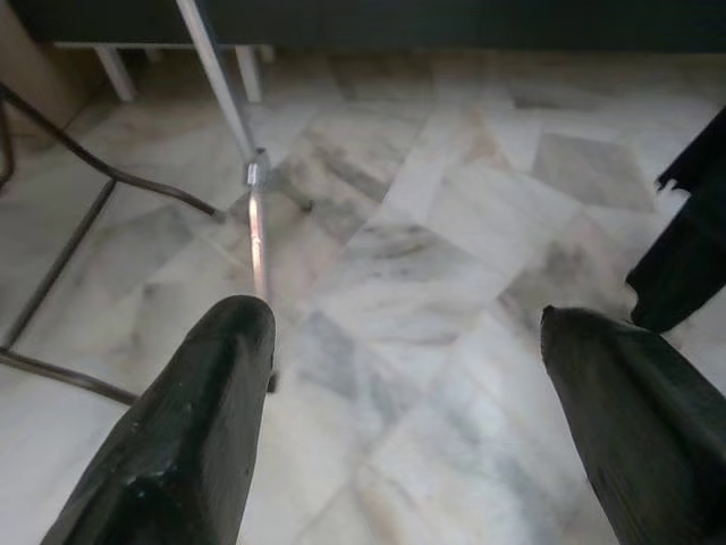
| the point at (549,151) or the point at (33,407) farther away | point at (549,151) |
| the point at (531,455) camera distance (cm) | 70.4 |
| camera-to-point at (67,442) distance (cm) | 75.7 |
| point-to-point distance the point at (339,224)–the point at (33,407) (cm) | 65.8 |
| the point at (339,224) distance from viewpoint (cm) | 100.9 |
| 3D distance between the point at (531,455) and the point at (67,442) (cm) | 75.2 |
